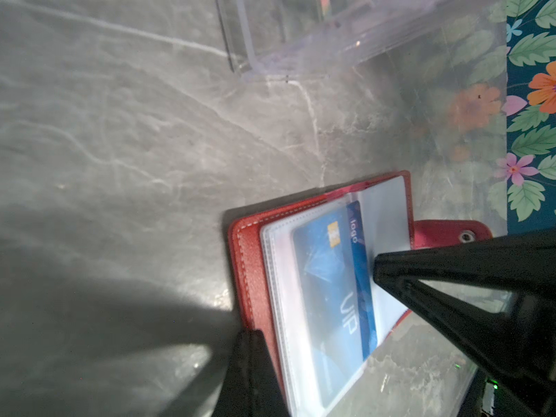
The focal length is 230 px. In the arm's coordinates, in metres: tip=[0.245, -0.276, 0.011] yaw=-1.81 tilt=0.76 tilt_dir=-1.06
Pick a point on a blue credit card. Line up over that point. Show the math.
Blue credit card: at (325, 281)
Spot straight below the gripper: (242, 335)
Gap right in the picture: about 0.042 m
Gap up in the picture: about 0.016 m
Picture right, in the arm's axes = (cos(yaw), sin(yaw)) = (cos(-1.81), sin(-1.81)) = (-0.237, -0.972)
Picture up, in the arm's axes = (-sin(yaw), cos(yaw)) = (0.972, -0.237)
Move = gap right * picture right + gap up * picture up = 0.042 * (-0.237, -0.972) + 0.016 * (0.972, -0.237) = (0.006, -0.045) m
New position = tip + move = (0.245, -0.276) + (0.006, -0.045) = (0.251, -0.321) m
Length of the move = sqrt(0.006^2 + (-0.045)^2) = 0.045 m
Lined up before the move (within 0.02 m)? 0.045 >= 0.02, so no
